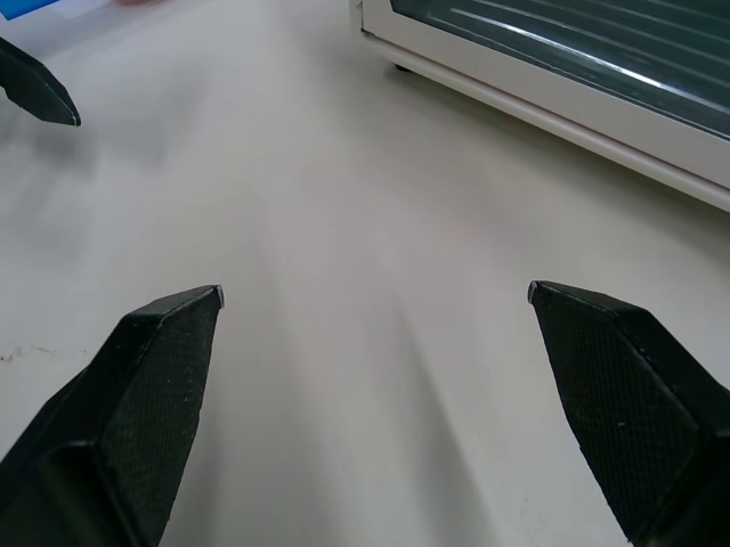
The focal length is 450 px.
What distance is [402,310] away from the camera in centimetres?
18.5

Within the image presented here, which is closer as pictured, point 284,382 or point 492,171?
point 284,382

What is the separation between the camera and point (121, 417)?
6.0 cm

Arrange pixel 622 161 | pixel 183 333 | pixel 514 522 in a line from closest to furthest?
pixel 183 333 < pixel 514 522 < pixel 622 161

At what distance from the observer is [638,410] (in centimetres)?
6.6

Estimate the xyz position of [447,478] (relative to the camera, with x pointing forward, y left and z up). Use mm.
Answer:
(145, -29, -67)

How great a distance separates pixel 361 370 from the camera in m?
0.171

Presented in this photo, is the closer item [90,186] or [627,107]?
[627,107]

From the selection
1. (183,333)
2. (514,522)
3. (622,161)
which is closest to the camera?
(183,333)

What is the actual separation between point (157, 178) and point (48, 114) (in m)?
0.058

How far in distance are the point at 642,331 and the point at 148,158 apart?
0.254m

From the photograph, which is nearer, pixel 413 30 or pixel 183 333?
pixel 183 333

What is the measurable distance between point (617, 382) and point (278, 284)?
0.147m

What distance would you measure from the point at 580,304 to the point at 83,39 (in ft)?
1.316

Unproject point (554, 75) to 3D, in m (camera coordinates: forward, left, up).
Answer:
(0.185, -0.081, 0.082)

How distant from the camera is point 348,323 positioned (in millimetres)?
184

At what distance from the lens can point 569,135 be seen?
7.64 inches

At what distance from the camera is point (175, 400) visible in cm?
7.5

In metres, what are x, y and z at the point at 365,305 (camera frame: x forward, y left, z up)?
(0.188, -0.003, -0.014)

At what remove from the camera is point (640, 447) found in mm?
65

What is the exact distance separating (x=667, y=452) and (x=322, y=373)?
0.411ft

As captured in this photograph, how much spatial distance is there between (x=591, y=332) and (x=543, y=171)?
0.163 m

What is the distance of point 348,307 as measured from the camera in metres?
0.188
